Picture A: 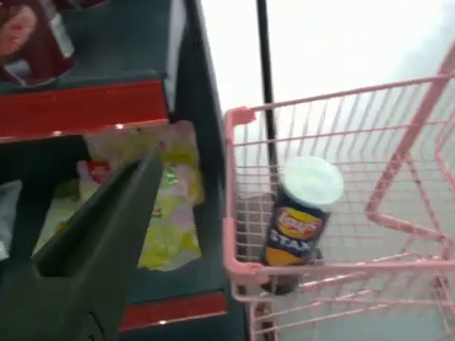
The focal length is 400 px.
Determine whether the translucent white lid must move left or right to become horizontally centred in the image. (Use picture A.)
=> left
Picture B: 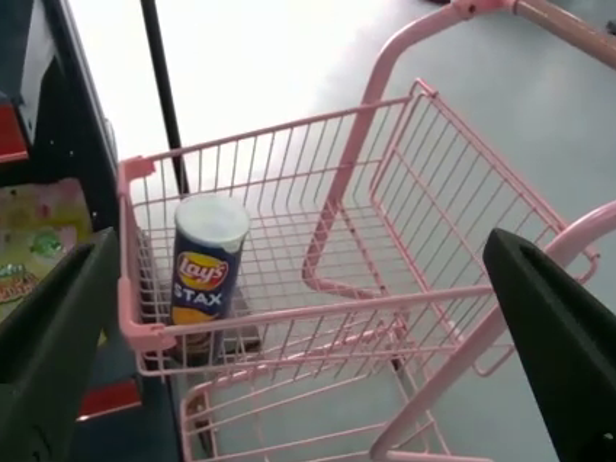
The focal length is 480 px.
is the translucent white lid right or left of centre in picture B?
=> left
